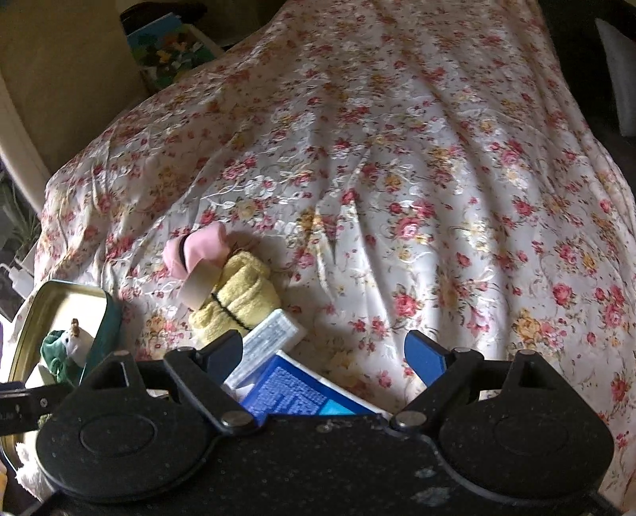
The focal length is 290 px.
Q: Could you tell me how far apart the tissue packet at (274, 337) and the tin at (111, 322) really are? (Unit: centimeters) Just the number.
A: 21.5
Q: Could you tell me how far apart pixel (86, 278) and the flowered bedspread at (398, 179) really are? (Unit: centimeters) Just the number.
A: 45.3
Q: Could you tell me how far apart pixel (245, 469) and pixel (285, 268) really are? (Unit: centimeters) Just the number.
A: 25.3
